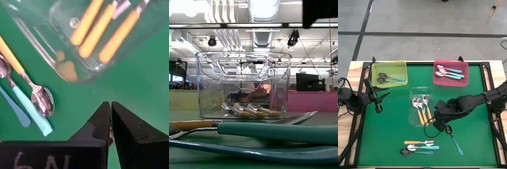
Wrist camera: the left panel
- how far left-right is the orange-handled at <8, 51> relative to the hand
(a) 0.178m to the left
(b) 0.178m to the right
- a
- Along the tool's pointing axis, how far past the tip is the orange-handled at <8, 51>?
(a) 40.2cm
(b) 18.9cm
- b
